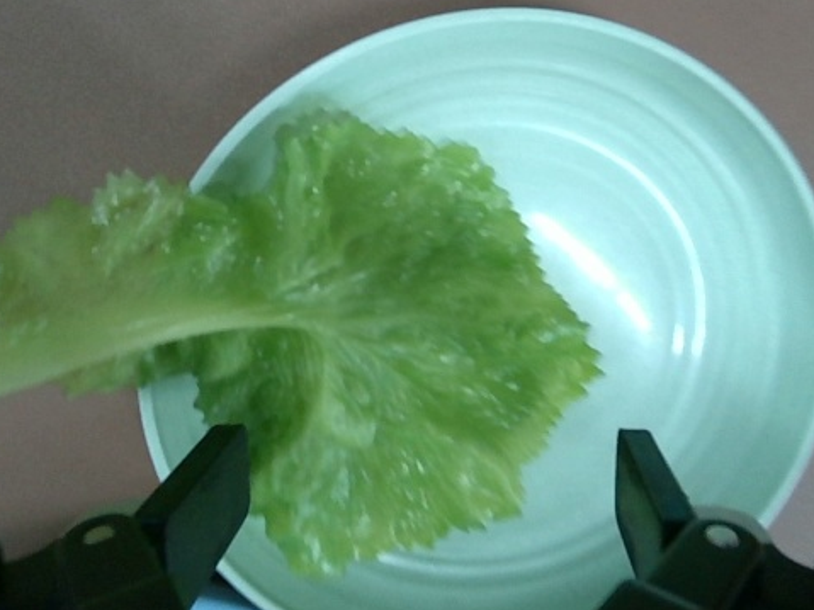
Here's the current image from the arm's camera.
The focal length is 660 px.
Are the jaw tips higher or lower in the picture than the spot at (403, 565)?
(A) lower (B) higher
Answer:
B
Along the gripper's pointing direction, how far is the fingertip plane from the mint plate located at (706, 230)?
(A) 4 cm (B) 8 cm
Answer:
A
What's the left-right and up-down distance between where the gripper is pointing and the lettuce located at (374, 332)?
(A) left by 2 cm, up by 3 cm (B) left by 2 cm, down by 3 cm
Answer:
A
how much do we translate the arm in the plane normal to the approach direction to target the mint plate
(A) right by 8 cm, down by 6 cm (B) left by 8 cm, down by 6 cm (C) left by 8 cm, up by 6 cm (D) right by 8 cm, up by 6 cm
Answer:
D
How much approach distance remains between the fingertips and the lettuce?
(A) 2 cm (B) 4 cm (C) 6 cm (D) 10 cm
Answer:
A
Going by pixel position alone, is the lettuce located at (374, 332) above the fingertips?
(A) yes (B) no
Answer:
A
